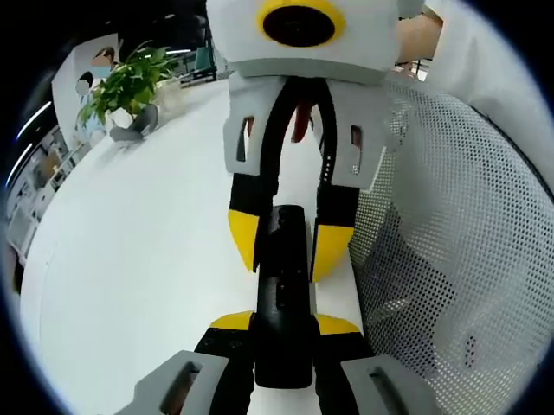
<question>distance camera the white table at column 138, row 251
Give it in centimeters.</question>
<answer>approximately 16 cm</answer>
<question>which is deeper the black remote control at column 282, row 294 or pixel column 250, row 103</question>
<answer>the black remote control at column 282, row 294</answer>
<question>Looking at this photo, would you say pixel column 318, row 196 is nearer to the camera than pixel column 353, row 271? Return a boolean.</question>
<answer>true</answer>
